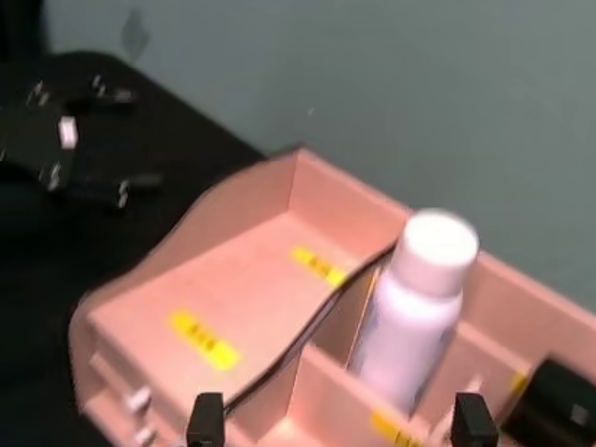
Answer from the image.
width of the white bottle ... 1.6 inches
